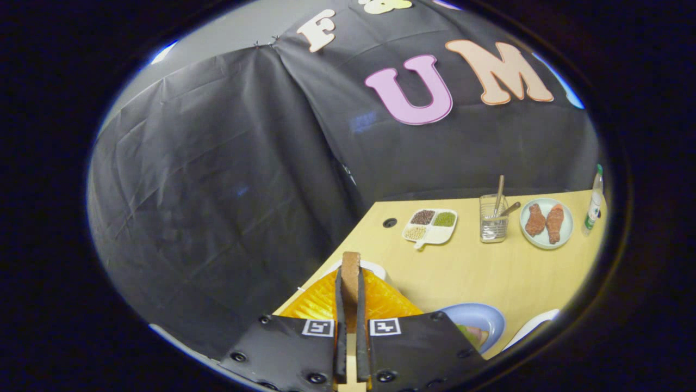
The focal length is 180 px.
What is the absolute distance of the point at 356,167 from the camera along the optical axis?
2.826ft

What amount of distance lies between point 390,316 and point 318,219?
0.807 m

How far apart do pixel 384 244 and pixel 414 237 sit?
0.100m

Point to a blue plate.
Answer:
(492,317)

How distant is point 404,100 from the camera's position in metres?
0.545

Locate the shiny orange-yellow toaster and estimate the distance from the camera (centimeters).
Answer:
(321, 302), 8.9 centimeters

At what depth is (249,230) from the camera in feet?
2.104

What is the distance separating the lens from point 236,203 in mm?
610

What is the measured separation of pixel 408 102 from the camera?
54.2 centimetres

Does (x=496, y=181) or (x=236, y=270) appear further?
(x=236, y=270)

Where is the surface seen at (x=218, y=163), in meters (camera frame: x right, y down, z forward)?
(-0.545, -0.183, 0.561)

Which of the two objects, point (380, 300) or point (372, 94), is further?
point (372, 94)

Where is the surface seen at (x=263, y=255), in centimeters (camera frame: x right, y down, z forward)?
(-38.2, 25.6, 66.7)

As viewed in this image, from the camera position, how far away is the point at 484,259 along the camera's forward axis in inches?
12.75

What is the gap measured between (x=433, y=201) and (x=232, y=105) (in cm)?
102.1

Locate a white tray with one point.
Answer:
(535, 324)

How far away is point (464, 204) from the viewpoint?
1.723ft

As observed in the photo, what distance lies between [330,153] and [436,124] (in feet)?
1.786

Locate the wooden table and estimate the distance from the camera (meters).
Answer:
[462,271], 0.331 meters

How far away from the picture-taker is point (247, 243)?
0.629 metres

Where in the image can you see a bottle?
[594, 204]

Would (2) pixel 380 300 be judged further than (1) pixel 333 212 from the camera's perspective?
No
